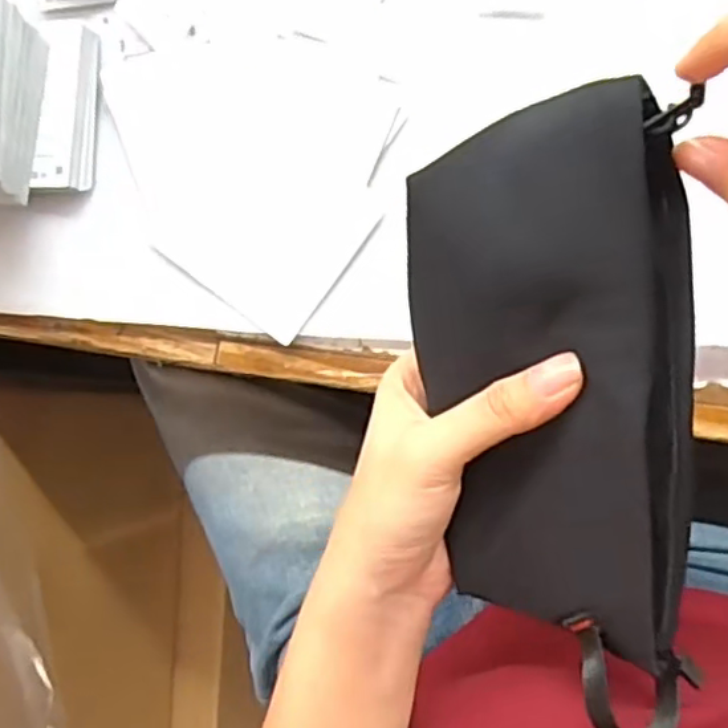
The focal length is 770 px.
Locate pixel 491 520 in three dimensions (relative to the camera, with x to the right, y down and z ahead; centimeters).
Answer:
(4.7, 5.8, 28.0)

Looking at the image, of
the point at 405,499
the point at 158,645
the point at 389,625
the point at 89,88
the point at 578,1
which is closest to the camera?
the point at 405,499

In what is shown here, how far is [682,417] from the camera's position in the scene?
23.8 cm

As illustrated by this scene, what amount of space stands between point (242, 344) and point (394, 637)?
7.24 inches

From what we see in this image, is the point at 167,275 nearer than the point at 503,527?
No

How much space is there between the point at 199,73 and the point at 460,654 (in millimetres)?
328

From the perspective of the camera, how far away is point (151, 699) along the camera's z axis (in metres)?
0.788

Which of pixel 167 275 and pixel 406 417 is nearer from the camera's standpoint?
pixel 406 417

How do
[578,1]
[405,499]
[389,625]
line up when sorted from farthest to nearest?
[578,1] > [389,625] > [405,499]

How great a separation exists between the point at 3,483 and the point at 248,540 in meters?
0.161

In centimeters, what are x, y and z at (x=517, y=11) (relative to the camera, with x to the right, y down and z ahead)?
(8.0, -18.3, 39.6)

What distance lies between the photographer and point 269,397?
48.3 cm

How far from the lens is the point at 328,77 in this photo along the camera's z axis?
40.7cm

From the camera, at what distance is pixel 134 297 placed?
42.4cm

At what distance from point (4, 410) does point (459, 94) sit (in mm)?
394

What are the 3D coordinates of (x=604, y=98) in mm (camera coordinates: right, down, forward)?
(70, -77, 221)

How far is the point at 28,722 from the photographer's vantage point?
476mm

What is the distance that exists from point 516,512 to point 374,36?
0.874 ft

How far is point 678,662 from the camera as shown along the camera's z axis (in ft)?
0.870

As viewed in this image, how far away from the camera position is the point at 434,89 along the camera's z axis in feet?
1.307

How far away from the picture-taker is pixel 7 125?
1.295 ft

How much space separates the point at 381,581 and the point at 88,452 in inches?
17.12

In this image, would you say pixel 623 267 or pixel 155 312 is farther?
pixel 155 312
